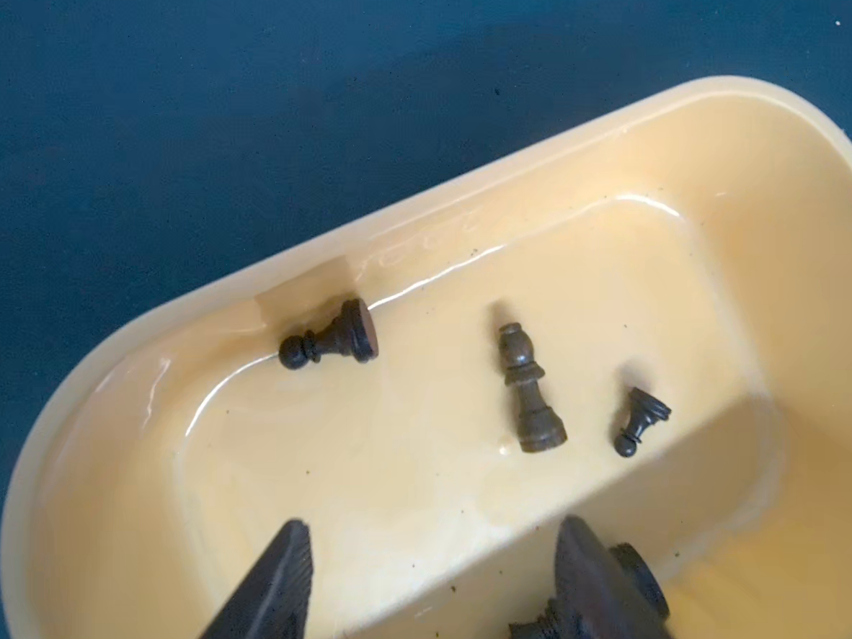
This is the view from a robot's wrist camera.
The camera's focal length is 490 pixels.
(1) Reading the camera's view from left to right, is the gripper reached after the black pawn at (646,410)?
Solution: no
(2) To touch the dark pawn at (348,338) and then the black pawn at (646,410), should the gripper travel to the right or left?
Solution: right
